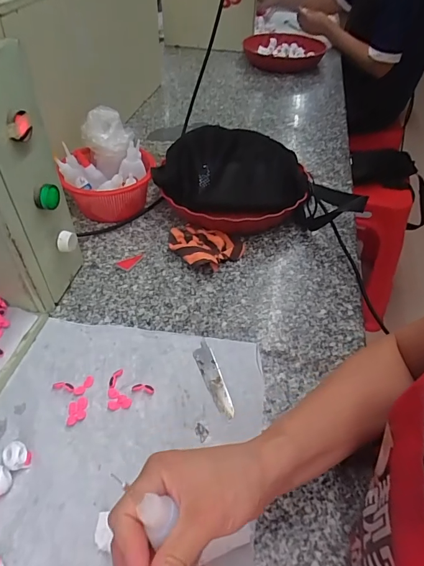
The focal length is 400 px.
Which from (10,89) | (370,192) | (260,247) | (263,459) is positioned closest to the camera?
(263,459)

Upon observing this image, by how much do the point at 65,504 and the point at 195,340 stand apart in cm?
21.2

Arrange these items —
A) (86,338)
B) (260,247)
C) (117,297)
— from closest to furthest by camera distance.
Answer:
(86,338) → (117,297) → (260,247)

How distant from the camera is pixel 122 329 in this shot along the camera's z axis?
488 mm

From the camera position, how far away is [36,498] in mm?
350

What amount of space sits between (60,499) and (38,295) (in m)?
0.223

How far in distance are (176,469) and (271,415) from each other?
182 mm

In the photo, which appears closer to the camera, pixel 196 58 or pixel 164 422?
pixel 164 422

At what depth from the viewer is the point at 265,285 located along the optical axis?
1.803ft

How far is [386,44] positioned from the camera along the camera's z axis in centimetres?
121.1

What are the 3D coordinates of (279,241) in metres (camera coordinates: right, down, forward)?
(0.105, -0.064, 0.616)

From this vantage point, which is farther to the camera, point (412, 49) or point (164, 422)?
point (412, 49)

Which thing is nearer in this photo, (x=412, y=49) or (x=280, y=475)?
(x=280, y=475)

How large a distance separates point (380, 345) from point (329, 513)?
0.160 m

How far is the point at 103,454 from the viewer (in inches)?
15.06

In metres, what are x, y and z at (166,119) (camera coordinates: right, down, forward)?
(-0.106, -0.379, 0.918)

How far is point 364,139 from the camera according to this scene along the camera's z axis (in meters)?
1.494

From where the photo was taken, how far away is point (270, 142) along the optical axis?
0.666 m

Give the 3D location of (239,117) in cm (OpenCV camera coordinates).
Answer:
(6.4, -39.2, 93.6)

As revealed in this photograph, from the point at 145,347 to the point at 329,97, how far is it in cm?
88.2

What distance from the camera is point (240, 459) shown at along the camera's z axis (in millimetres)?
266

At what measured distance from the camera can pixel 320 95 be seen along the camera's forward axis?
41.29 inches

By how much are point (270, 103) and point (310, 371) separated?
78.7cm
